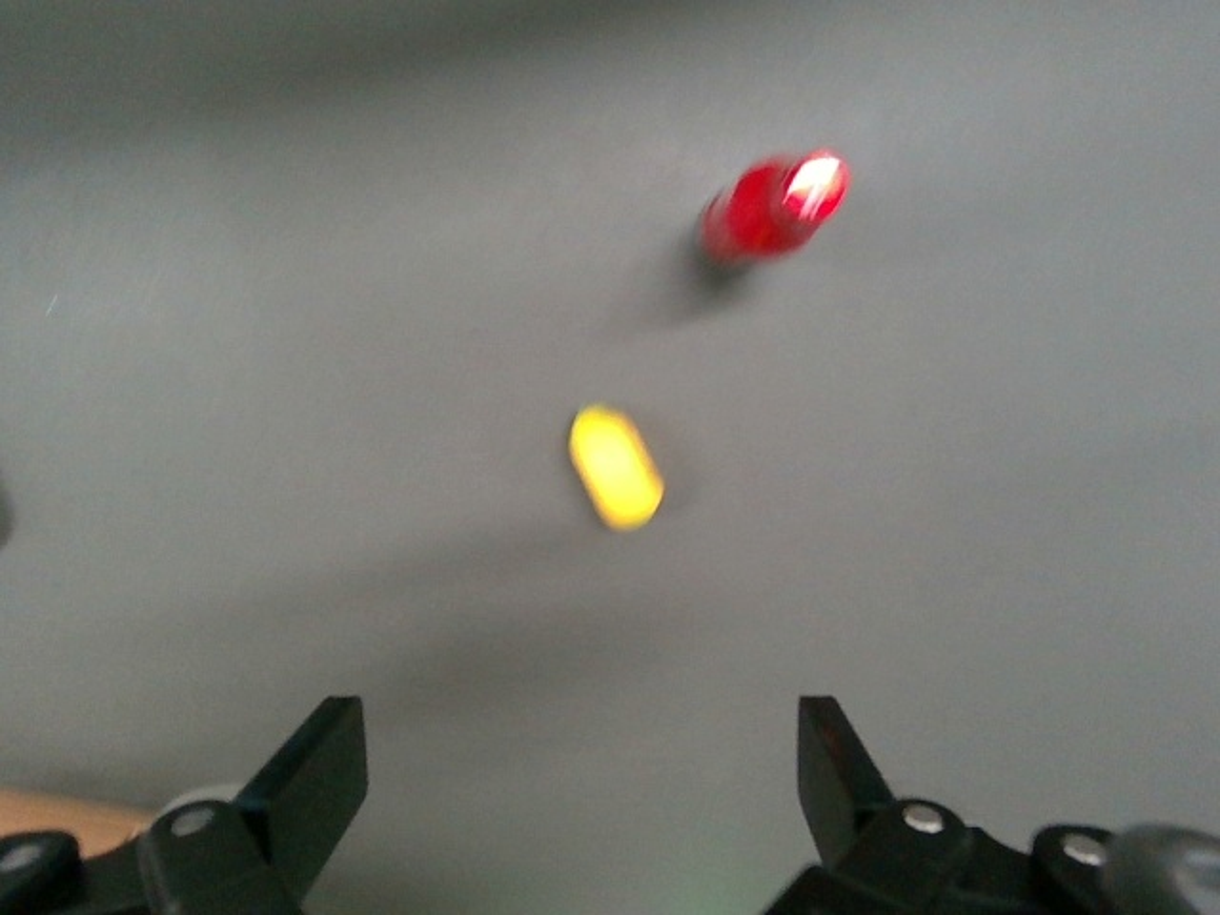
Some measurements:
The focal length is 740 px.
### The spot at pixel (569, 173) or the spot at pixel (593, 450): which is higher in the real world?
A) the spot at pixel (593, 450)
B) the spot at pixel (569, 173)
A)

